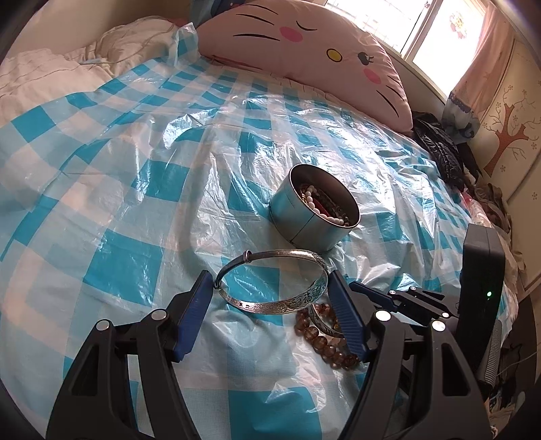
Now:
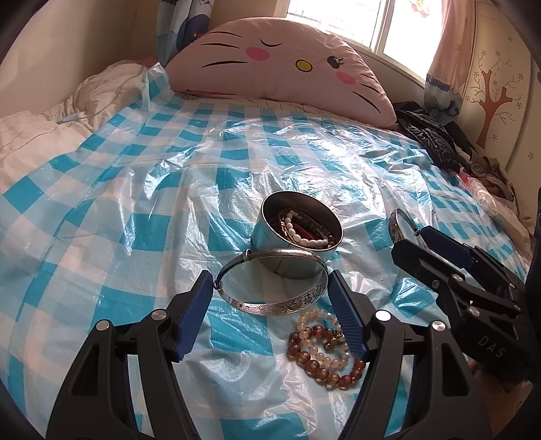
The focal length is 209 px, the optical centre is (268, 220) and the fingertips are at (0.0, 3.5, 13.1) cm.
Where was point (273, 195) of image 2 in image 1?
[298, 167]
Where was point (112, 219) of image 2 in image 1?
[126, 161]
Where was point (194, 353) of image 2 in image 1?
[208, 314]
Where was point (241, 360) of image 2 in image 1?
[254, 326]
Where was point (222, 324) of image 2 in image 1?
[236, 285]
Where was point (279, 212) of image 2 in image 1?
[300, 184]
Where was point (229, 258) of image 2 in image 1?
[246, 220]
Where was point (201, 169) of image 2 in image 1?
[224, 130]
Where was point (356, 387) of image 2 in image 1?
[359, 368]
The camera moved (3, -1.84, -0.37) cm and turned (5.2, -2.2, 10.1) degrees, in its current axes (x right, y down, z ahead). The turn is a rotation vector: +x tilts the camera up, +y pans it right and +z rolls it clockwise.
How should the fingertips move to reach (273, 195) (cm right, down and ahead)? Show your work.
In image 1: (298, 167)
Lens distortion: small
Without the rotation = (298, 167) rotated by (-5.2, 2.2, -10.1) degrees = (298, 181)
Parallax in x = 298 - 273 = 25 px
Pixels from centre = 298 - 268 = 30 px
Depth = (focal length * move right - pixels from centre * move ahead) / parallax = (209 * 3 - 30 * (-0.37)) / 25 = (627 - (-11.1)) / 25 = 638.1 / 25 = 25.5 cm
Right of the camera = (x - centre x) * depth / focal length = (273 - 268) * 25.5 / 209 = 0.6 cm
Down from the camera = (y - centre y) * depth / focal length = (195 - 220) * 25.5 / 209 = -3.1 cm
From the fingertips = (right, down, depth) - fingertips = (0.6, -3.1, 25.5) - (0.0, 3.5, 13.1) = (0.6, -6.6, 12.4) cm
Between the fingers? no
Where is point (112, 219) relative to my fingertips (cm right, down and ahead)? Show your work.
In image 1: (126, 161)
Lens distortion: too large to triangulate
Estimated depth ≈ 19.8 cm
Right of the camera ≈ -18.7 cm
Down from the camera ≈ -0.2 cm
From the fingertips = (right, down, depth) - fingertips = (-18.7, -0.2, 19.8) - (0.0, 3.5, 13.1) = (-18.7, -3.7, 6.7) cm
Between the fingers? no
